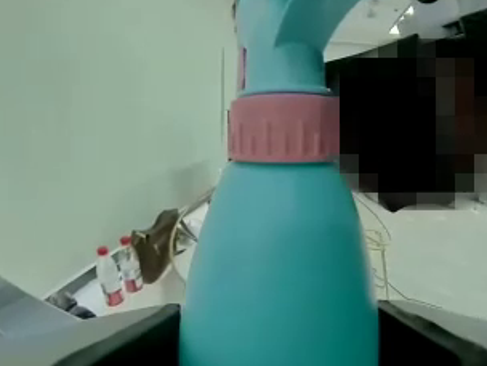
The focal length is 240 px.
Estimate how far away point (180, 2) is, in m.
1.098
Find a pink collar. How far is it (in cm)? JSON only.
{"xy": [282, 127], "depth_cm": 7.5}
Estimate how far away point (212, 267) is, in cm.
8.0
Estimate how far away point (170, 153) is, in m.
1.226
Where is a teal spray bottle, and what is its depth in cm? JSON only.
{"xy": [279, 321], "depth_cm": 7.0}
